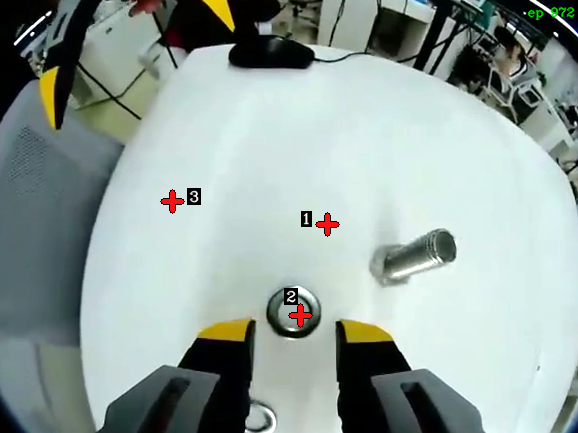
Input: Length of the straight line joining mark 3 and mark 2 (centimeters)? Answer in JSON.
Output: {"estimate_cm": 13.0}
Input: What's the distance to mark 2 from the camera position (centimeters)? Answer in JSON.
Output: {"estimate_cm": 13.0}
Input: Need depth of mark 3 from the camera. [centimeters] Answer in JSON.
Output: {"estimate_cm": 15.8}
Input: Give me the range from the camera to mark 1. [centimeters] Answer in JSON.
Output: {"estimate_cm": 15.4}
